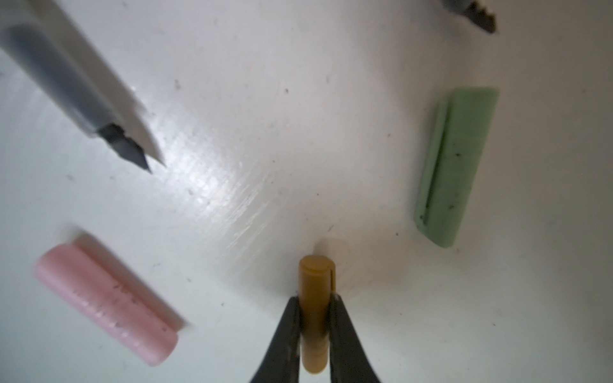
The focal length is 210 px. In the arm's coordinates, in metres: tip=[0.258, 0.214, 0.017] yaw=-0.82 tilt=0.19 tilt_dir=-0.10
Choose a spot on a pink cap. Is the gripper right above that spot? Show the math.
Pink cap: pixel (67, 270)
Going straight down, the gripper lands at: (309, 294)
Error right in the image ≈ -0.085 m
Error up in the image ≈ 0.029 m
Image right, in the arm's axes = (cos(yaw), sin(yaw)) = (cos(-0.82), sin(-0.82)) = (0.682, -0.731)
Image up, in the arm's axes = (-sin(yaw), cos(yaw)) = (0.731, 0.682)
Move = error right × image right + error up × image up = -0.085 × (0.682, -0.731) + 0.029 × (0.731, 0.682) = (-0.037, 0.082) m
New position = tip + move = (0.258, 0.214) + (-0.037, 0.082) = (0.221, 0.296) m
Distance to move = √((-0.037)² + 0.082²) = 0.090 m
Lined up (within 0.02 m)? 0.090 ≥ 0.02, so no
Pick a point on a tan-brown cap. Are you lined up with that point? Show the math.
Tan-brown cap: pixel (318, 267)
Going straight down, the gripper lands at: (309, 294)
Error right in the image ≈ 0.001 m
Error up in the image ≈ 0.025 m
Image right, in the arm's axes = (cos(yaw), sin(yaw)) = (cos(-0.82), sin(-0.82)) = (0.682, -0.731)
Image up, in the arm's axes = (-sin(yaw), cos(yaw)) = (0.731, 0.682)
Move = error right × image right + error up × image up = 0.001 × (0.682, -0.731) + 0.025 × (0.731, 0.682) = (0.019, 0.016) m
New position = tip + move = (0.258, 0.214) + (0.019, 0.016) = (0.277, 0.230) m
Distance to move = √(0.019² + 0.016²) = 0.025 m
Lined up (within 0.02 m)? 0.025 ≥ 0.02, so no
